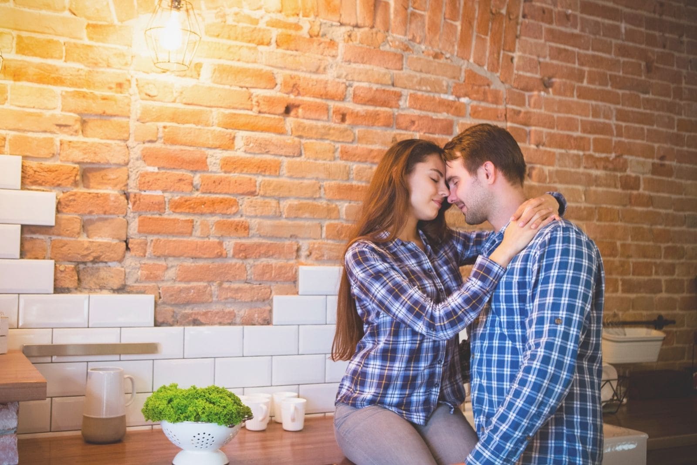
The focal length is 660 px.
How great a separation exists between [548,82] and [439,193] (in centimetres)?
140

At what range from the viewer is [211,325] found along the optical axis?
100 inches

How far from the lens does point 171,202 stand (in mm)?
2482

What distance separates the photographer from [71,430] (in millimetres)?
2326

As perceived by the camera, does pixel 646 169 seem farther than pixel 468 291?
Yes

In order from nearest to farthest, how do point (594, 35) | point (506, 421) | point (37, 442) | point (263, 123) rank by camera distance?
point (506, 421) < point (37, 442) < point (263, 123) < point (594, 35)

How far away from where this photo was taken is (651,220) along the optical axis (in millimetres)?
3477

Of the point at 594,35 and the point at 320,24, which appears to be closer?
the point at 320,24

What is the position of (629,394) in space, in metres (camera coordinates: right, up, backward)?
(1.40, -0.81, -3.27)

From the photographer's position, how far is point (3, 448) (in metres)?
1.71

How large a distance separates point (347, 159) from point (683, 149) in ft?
6.56

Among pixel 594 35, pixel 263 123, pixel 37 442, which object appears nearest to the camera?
pixel 37 442

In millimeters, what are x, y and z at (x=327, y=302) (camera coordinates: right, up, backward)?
(-87, -291, -2725)

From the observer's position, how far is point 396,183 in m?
2.18

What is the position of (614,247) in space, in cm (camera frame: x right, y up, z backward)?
(136, -7, -337)

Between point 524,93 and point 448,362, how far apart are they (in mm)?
1607

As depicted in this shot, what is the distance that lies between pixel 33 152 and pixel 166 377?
0.94m

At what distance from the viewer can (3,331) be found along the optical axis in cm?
212

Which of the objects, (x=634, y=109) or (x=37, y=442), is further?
(x=634, y=109)

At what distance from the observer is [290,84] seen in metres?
2.67

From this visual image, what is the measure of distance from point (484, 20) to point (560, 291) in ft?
6.16

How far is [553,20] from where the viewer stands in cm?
324

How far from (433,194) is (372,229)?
231 mm
